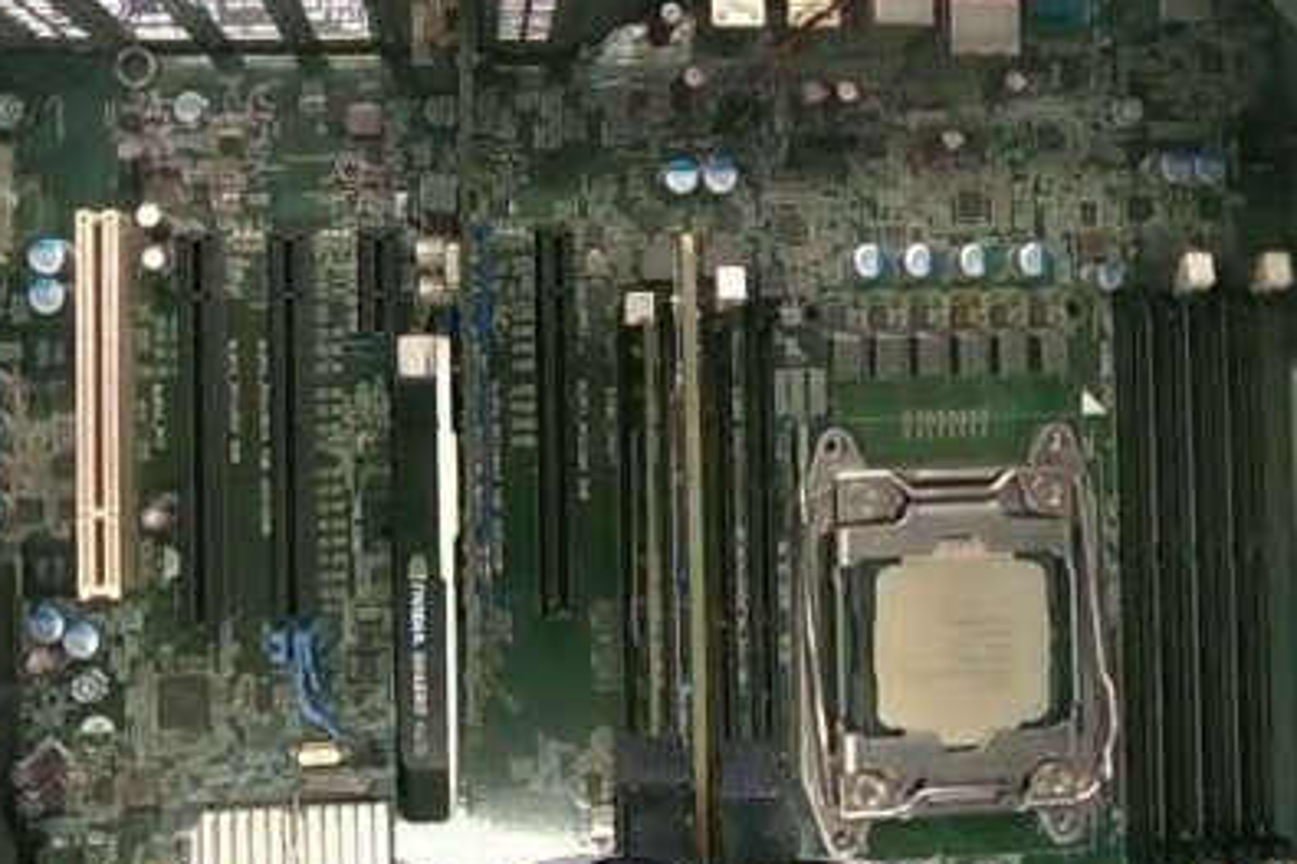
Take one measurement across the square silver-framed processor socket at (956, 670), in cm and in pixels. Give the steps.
Real size ≈ 8.2 cm
Opposite edges: (949, 470), (961, 811)
Apparent size = √((961 - 949)² + (811 - 470)²) = 341 px
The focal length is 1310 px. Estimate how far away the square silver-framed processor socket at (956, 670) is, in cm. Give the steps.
Depth = focal length · real size / apparent size = 1310 · 8.2 / 341 = 31.5 cm
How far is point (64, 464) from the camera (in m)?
0.295
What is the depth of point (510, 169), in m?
0.311
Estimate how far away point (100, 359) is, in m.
0.286
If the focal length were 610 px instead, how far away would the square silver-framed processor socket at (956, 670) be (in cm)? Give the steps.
Depth = focal length · real size / apparent size = 610 · 8.2 / 341 = 14.7 cm
